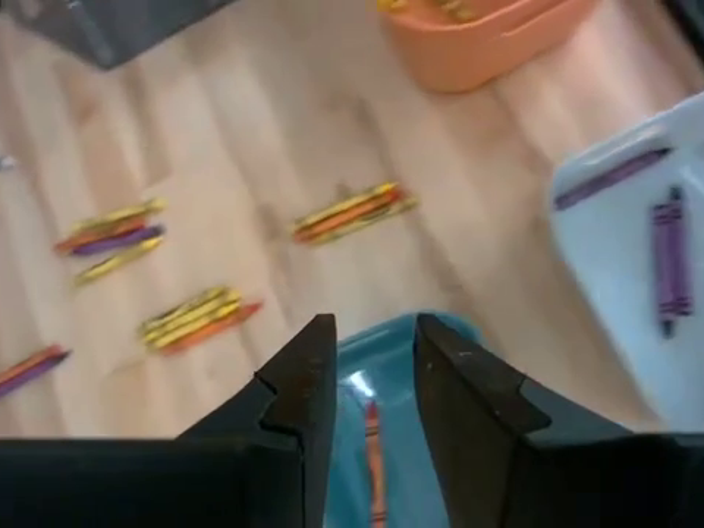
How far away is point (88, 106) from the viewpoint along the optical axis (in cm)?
44.5

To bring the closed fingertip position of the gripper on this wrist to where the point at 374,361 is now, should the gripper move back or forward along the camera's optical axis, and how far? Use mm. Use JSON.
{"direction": "forward", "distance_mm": 252}

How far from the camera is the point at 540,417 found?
6.4cm

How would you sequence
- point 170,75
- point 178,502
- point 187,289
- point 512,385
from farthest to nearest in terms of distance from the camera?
point 170,75
point 187,289
point 512,385
point 178,502

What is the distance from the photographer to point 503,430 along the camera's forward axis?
2.55 inches

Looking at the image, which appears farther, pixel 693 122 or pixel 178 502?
pixel 693 122

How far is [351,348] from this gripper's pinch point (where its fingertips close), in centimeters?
20.4

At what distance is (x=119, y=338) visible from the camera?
408 millimetres

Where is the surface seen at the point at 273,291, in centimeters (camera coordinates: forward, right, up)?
(38.9, -6.4, -2.2)

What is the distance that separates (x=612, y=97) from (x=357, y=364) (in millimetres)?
278

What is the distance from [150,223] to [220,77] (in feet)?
0.48

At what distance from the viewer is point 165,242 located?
1.351 feet

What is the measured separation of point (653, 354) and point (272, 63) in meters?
0.38

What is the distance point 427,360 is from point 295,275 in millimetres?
299

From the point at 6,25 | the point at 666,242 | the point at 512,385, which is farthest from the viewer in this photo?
the point at 6,25

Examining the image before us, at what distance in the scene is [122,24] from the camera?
43.3 cm

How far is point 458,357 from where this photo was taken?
0.09 m

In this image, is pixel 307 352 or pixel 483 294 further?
pixel 483 294

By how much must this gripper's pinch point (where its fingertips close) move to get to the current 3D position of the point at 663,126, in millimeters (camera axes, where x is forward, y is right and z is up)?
(187, 185, 103)

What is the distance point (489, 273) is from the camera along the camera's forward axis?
36.0 centimetres

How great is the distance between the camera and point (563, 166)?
0.921ft

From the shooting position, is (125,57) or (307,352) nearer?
(307,352)

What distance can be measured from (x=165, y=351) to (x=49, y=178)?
0.685ft

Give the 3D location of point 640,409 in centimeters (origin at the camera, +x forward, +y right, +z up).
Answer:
(32.9, 19.7, -10.0)

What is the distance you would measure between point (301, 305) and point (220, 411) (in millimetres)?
321

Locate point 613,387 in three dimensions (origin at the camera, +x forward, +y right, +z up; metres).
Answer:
(0.335, 0.182, -0.086)

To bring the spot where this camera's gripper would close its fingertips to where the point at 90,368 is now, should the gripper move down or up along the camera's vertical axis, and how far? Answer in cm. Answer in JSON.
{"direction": "down", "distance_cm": 7.4}
